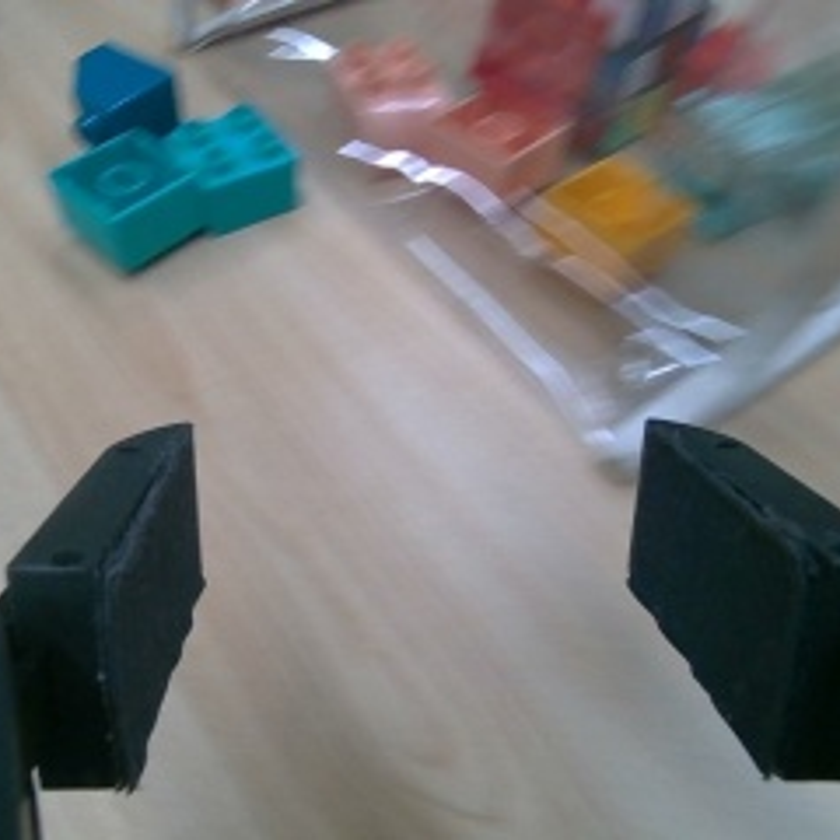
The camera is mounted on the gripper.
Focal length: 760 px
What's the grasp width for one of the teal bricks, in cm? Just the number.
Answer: 3.7
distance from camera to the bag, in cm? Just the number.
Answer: 23.5
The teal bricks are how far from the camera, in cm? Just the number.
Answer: 22.6
